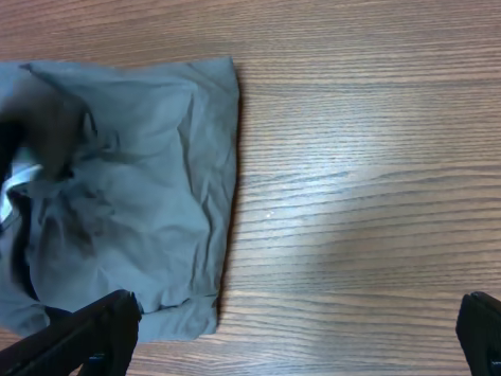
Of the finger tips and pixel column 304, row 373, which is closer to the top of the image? The finger tips
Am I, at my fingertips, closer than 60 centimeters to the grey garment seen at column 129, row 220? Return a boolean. True
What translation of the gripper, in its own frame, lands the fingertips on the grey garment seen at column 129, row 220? 15.3 centimeters left, then 8.8 centimeters down, then 19.4 centimeters forward
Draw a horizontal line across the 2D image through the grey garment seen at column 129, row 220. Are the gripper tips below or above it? Below
